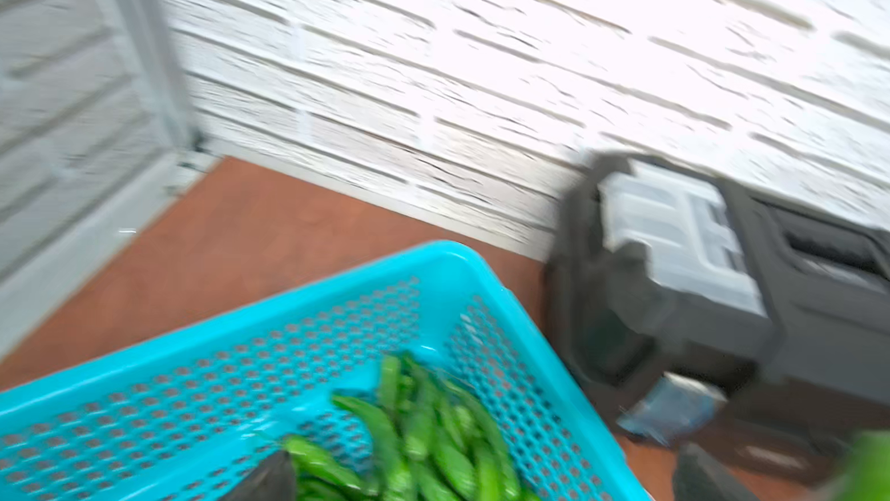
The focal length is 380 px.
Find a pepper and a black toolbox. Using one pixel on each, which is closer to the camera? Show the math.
Pepper: at (384, 437), depth: about 29.1 cm
Black toolbox: at (841, 329), depth: about 26.5 cm
Compare the depths: 26.5 < 29.1
Closer to the camera: black toolbox
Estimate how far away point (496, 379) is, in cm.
31.8
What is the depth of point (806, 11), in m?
0.31
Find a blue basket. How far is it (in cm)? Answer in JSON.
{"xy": [91, 461], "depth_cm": 23.7}
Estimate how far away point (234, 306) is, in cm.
35.7
